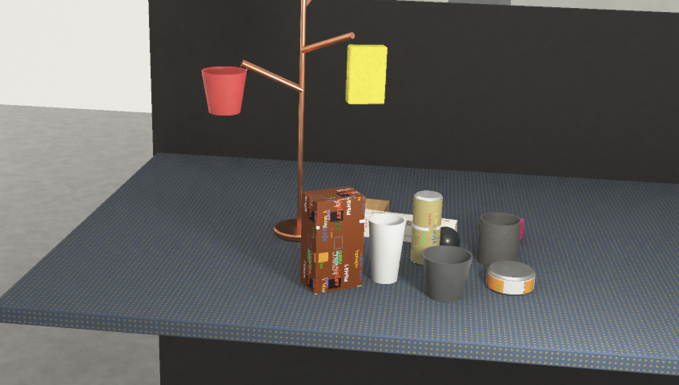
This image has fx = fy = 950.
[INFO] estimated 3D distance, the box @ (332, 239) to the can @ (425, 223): 0.7 feet.
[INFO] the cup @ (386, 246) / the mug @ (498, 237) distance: 0.8 feet.
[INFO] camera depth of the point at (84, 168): 17.2 feet.
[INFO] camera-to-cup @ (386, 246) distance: 5.4 feet.
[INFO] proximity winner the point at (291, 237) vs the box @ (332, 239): The box @ (332, 239).
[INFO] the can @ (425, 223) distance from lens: 5.7 feet.
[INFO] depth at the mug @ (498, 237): 5.7 feet.
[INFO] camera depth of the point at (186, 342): 8.5 feet.
